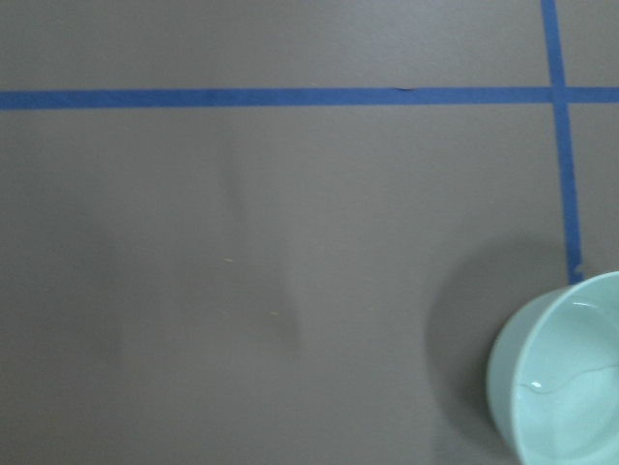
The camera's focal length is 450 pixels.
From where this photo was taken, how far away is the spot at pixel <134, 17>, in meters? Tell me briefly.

Approximately 0.233m.

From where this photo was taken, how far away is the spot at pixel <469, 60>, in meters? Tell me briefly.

Approximately 0.254m.

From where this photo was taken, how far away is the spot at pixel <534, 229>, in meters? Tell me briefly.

Approximately 0.253m.

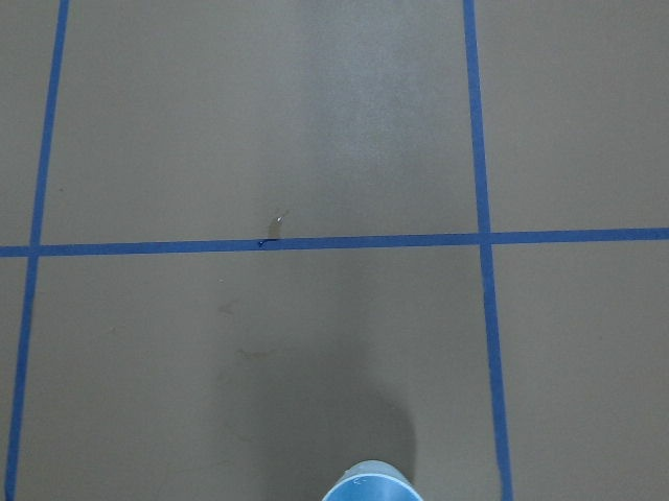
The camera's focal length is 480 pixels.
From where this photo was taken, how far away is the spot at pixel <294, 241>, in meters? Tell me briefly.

Approximately 0.424m.

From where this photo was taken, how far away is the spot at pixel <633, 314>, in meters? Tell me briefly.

Approximately 0.391m.

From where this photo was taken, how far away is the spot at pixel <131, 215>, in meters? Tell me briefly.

Approximately 0.440m.

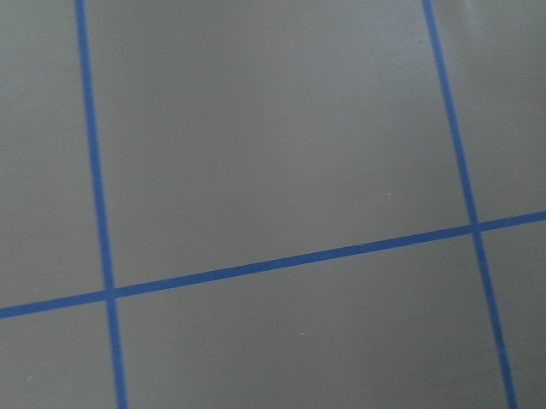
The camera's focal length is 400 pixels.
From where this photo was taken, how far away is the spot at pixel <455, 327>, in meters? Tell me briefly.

Approximately 0.434m.

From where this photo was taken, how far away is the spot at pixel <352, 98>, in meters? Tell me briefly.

Approximately 0.451m.

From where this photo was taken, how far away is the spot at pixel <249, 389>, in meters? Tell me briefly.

Approximately 0.411m.

